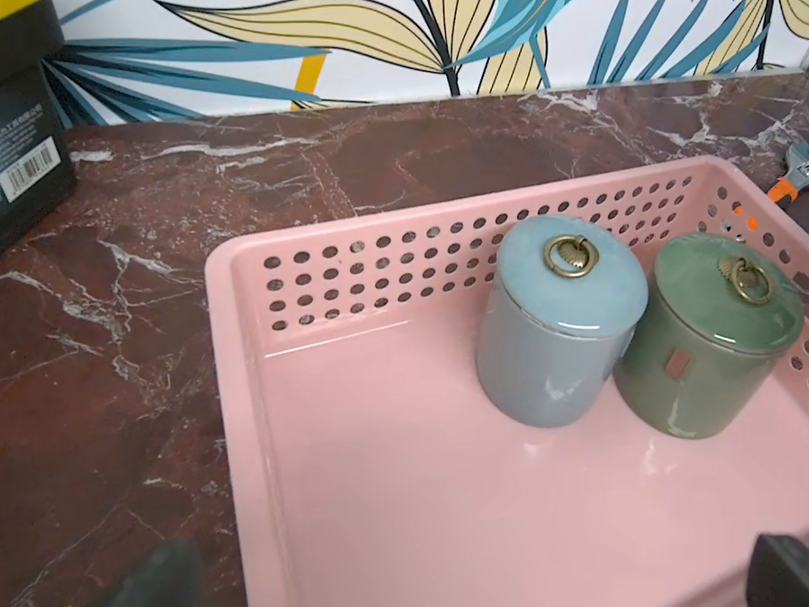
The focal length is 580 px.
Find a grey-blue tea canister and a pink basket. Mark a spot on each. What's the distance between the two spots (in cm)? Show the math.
Grey-blue tea canister: at (569, 291), depth ≈ 27.9 cm
Pink basket: at (494, 577), depth ≈ 27.2 cm
Difference in the image plane ≈ 13.1 cm
Depth difference = 27.9 − 27.2 = 0.7 cm
Straight-line distance = √(difference in the image plane² + depth difference²) = √(13.1² + 0.7²) = 13.1 cm
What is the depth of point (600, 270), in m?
0.290
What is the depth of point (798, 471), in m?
0.338
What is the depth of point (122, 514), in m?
0.269
